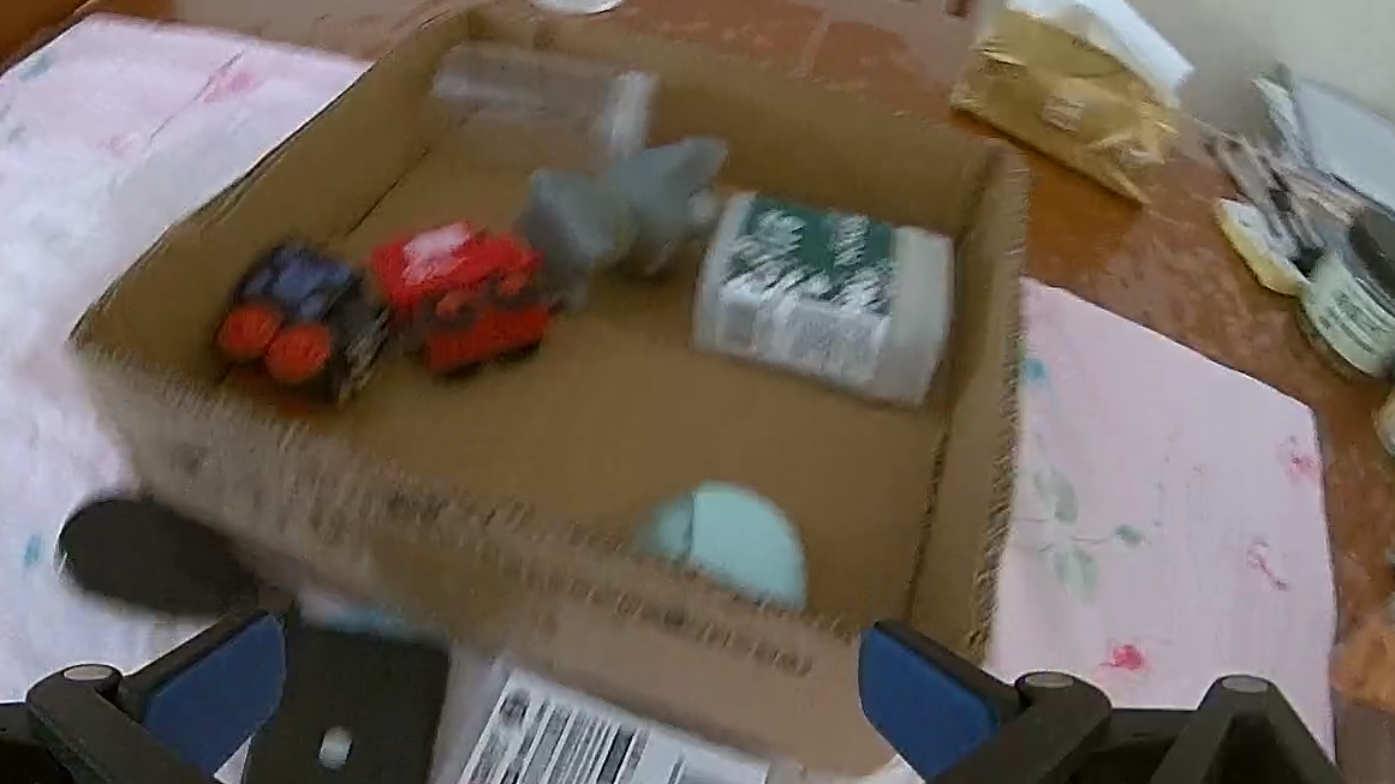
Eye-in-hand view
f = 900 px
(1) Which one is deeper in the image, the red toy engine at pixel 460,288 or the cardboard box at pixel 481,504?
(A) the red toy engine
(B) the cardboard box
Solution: A
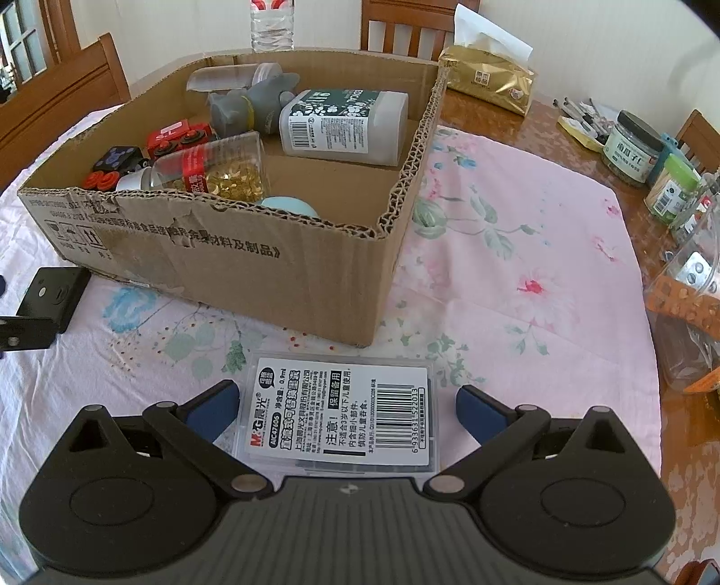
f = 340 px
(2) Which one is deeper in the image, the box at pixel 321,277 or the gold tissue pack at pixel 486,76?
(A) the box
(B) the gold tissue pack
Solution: B
